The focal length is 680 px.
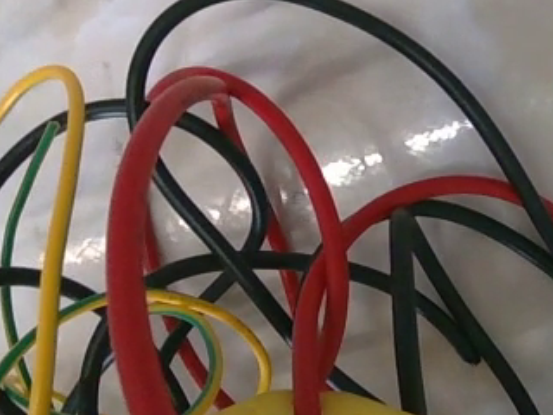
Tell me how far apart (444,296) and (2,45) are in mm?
109

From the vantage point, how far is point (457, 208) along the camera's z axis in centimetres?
11.9

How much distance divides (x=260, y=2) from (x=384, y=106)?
0.031 metres

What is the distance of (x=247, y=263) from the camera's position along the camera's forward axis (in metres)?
0.126

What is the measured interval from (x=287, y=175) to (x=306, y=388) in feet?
0.186

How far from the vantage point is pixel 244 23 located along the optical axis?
0.131 metres

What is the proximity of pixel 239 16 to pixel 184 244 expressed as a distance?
48 mm

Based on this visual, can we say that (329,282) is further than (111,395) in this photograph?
No

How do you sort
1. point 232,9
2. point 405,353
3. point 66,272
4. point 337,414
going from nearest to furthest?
point 337,414
point 405,353
point 232,9
point 66,272

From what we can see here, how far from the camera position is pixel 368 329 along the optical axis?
0.132m

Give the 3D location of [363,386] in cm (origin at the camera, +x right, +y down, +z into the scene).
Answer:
(1.7, 3.5, 13.4)

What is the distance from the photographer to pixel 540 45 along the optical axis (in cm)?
11.4

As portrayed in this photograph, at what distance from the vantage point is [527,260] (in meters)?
0.118

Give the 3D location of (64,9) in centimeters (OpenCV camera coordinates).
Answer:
(-4.5, -4.2, 14.4)

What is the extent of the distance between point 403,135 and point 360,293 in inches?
1.24

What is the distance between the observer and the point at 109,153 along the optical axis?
0.477 feet

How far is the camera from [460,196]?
4.81 inches

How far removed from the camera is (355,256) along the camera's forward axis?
5.14 inches

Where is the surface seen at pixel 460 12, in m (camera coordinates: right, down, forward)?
(0.033, -0.034, 0.118)

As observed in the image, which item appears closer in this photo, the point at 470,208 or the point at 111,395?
the point at 470,208

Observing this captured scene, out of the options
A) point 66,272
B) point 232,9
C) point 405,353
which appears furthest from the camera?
point 66,272

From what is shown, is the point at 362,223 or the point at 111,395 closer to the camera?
the point at 362,223
